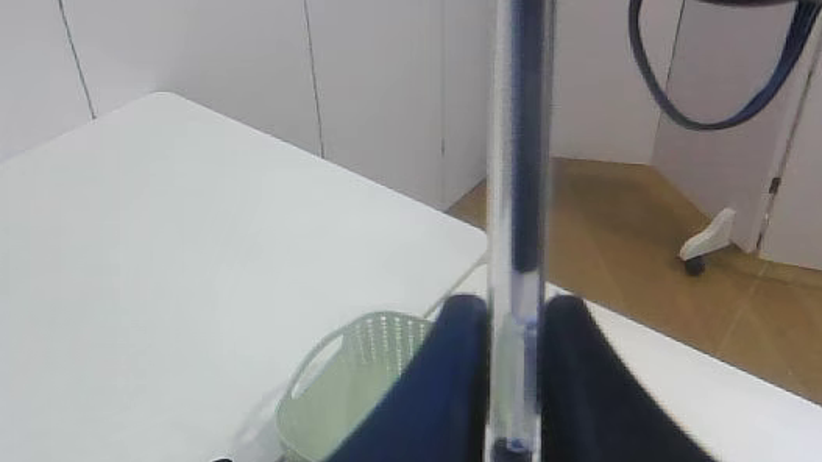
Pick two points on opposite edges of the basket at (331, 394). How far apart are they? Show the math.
Physical size ≈ 14.3 cm
Edge pixels: (282, 446), (399, 314)
Size in the image = √((399 - 282)² + (446 - 314)²) = 176 px
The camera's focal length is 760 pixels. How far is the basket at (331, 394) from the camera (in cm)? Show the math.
Depth = focal length · physical size / size in the image = 760 · 14.3 / 176 = 61.8 cm
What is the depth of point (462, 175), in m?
2.075
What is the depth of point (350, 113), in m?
1.551
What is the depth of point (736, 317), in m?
1.852
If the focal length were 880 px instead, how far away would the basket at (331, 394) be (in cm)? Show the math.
Depth = focal length · physical size / size in the image = 880 · 14.3 / 176 = 71.5 cm
